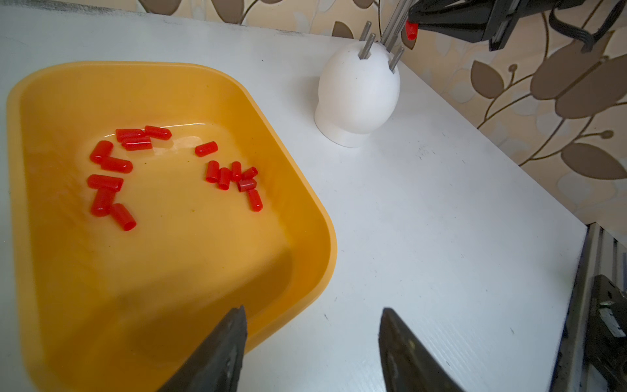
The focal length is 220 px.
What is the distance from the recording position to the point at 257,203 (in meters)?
0.226

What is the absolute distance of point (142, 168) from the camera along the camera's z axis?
0.699 feet

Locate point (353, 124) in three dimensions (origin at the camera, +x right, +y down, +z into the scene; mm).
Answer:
(58, -93, 310)

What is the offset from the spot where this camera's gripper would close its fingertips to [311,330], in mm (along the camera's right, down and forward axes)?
(-1, 58, 92)

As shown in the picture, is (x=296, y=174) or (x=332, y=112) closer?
(x=296, y=174)

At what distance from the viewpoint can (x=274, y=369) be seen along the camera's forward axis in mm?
164

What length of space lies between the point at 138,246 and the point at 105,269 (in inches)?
0.92

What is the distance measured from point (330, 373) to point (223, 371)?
0.133 m

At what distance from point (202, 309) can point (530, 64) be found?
2.612 feet

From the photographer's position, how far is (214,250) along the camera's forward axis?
195mm

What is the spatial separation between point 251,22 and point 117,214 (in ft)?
1.601

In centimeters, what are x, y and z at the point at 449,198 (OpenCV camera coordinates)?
(22.6, 0.5, 36.2)

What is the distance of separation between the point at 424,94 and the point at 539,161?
1.067ft

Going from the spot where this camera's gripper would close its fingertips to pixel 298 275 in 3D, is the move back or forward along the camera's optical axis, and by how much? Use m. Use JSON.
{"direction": "forward", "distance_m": 0.101}

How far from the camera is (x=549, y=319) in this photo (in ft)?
0.938

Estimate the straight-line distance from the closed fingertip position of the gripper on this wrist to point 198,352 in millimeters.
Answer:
45

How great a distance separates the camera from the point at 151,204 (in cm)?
19.8

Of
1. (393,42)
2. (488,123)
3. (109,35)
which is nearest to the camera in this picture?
(109,35)

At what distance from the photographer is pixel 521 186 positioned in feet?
1.567

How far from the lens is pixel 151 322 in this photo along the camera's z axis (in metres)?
0.154

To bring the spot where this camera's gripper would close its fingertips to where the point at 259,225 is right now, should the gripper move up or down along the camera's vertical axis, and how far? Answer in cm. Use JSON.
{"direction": "up", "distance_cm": 2.1}

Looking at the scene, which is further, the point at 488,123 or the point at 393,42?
the point at 393,42

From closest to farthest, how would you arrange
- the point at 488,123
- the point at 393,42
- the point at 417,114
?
the point at 417,114 → the point at 488,123 → the point at 393,42

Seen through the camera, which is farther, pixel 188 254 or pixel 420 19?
pixel 420 19

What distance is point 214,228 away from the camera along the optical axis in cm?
20.5

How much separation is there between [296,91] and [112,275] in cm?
34.2

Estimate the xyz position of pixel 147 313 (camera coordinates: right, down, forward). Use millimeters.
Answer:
(-119, 80, 157)
